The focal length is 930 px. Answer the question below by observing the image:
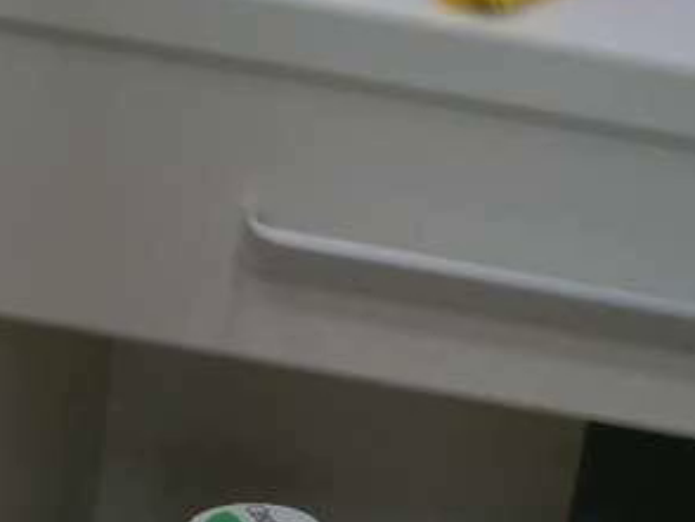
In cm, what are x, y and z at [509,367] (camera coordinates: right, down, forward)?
(6.5, 4.4, 38.9)

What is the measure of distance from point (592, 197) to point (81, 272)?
19.9 cm

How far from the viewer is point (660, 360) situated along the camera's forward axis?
390 millimetres

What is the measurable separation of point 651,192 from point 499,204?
55 mm

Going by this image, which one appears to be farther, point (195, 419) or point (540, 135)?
point (195, 419)

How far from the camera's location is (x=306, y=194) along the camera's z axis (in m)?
0.36

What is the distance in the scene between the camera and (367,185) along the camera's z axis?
0.36m

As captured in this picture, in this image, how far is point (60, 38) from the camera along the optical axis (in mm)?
336

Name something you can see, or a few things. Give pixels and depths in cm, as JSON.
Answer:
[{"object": "silver bar handle", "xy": [540, 289], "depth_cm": 36.8}, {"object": "drawer", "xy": [410, 272], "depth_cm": 36.2}]

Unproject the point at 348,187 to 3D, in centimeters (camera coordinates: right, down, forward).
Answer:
(-0.1, -2.7, 35.9)

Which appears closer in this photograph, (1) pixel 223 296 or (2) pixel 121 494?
(1) pixel 223 296

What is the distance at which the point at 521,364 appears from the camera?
389 mm

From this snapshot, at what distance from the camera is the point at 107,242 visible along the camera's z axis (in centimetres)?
36.4

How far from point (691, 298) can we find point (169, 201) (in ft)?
0.68

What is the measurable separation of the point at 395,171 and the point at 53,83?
0.13 meters

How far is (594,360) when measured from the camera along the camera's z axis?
0.39 m

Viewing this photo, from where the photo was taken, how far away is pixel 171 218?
36.1 centimetres

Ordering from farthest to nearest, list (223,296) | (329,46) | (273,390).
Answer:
(273,390), (223,296), (329,46)
